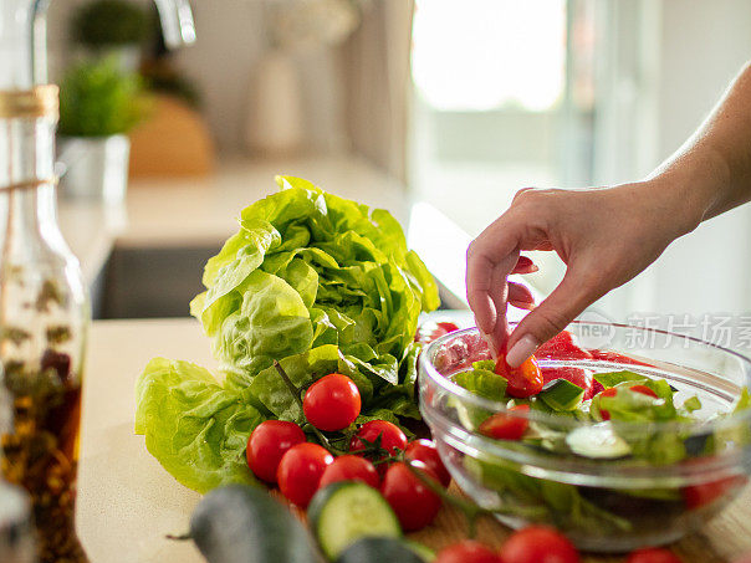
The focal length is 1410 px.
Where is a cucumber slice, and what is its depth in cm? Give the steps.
Pixel: (350, 516)
Opposite edges: (308, 518), (394, 513)
Size in pixels = √((394 − 308)² + (518 − 513)²) = 86 px
Real size ≈ 4.8 cm
Depth = focal length × real size / size in pixels = 1410 × 4.8 / 86 = 78.7 cm
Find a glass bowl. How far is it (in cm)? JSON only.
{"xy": [606, 482], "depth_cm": 78.4}
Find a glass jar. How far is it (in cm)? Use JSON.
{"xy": [40, 336], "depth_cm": 74.8}
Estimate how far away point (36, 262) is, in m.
0.762
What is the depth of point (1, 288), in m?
0.754
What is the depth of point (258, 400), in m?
0.990
